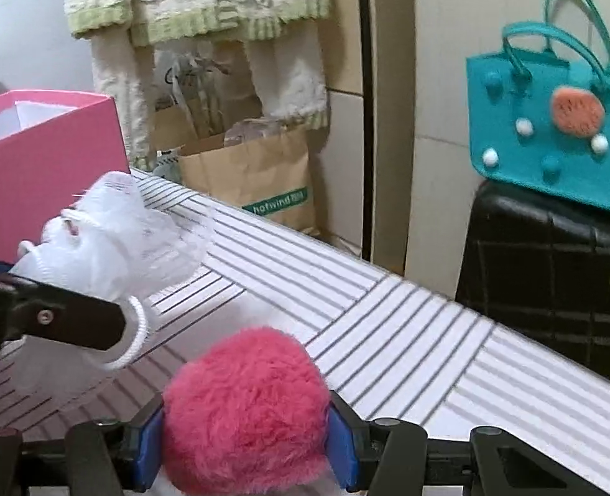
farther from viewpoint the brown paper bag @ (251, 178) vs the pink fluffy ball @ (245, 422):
brown paper bag
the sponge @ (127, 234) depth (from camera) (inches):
6.3
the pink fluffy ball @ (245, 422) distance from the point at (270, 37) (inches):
39.8
